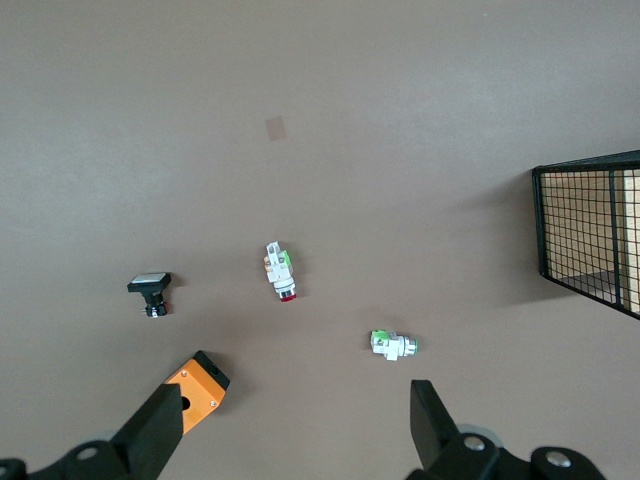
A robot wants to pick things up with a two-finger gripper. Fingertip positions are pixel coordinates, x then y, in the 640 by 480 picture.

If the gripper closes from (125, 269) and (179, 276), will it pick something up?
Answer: No

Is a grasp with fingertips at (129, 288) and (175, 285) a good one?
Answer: Yes

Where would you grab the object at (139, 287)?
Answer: [[133, 295], [175, 288]]

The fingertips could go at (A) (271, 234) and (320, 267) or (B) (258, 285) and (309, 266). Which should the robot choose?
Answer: B

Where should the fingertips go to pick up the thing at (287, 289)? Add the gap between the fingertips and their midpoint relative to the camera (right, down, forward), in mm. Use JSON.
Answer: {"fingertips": [[263, 273], [299, 267]], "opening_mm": 53, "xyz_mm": [-60, 38, 552]}

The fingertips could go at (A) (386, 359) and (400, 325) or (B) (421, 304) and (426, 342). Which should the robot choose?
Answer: A

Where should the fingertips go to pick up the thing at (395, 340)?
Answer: [[362, 338], [422, 341]]

